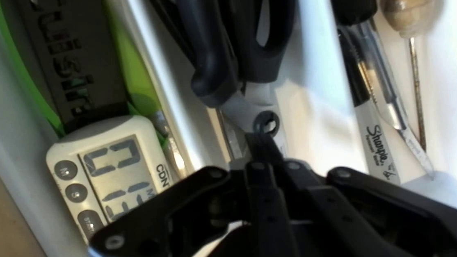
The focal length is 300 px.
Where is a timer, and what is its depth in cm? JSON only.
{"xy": [109, 173], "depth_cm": 17.7}
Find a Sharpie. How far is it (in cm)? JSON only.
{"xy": [378, 149], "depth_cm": 21.1}
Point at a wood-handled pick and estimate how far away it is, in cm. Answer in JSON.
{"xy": [407, 5], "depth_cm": 18.2}
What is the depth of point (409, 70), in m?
0.21
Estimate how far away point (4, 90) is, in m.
0.17
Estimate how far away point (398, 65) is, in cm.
20.8
